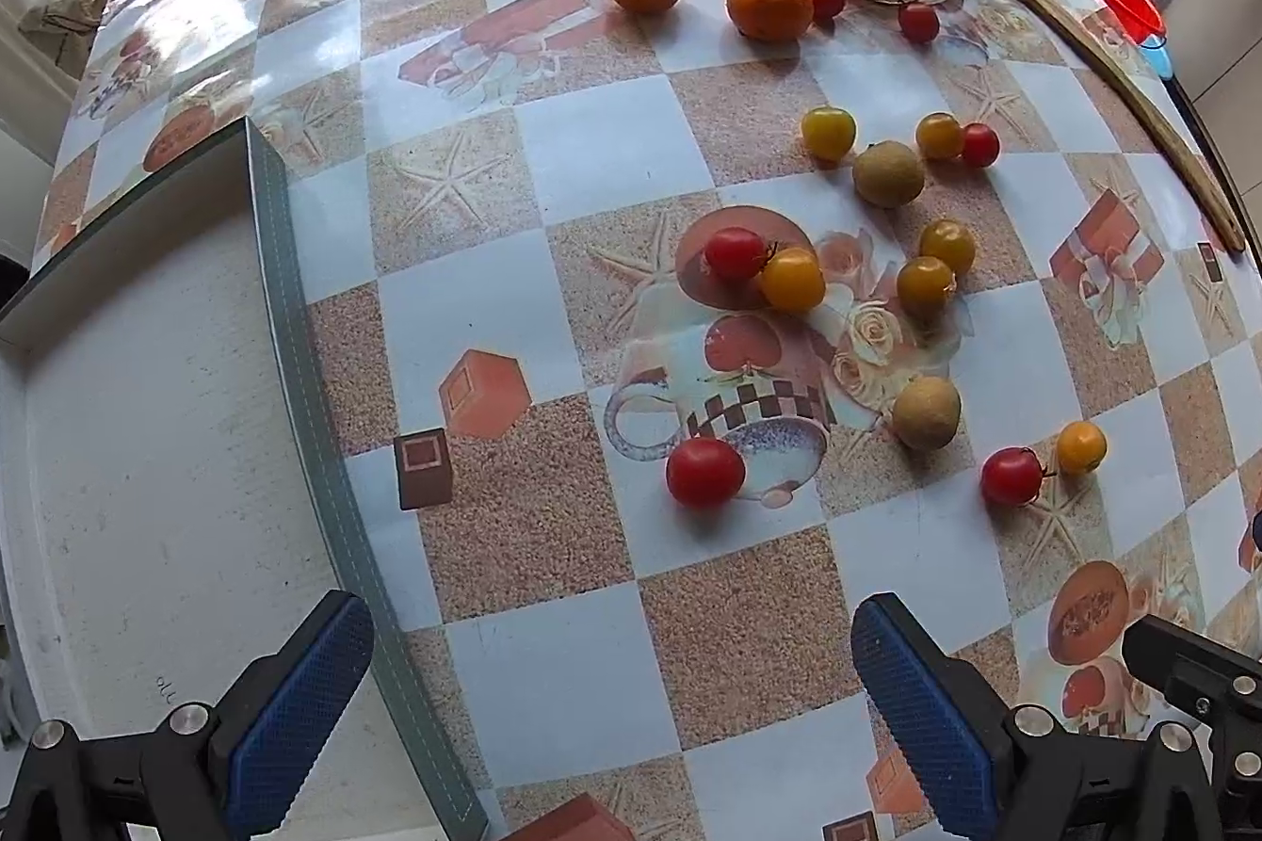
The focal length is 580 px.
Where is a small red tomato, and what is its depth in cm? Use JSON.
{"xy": [706, 471], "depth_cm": 17.1}
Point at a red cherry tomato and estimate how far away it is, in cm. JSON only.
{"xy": [1010, 476], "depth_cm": 16.6}
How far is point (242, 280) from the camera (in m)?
0.201
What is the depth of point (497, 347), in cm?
19.5
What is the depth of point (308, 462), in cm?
15.7
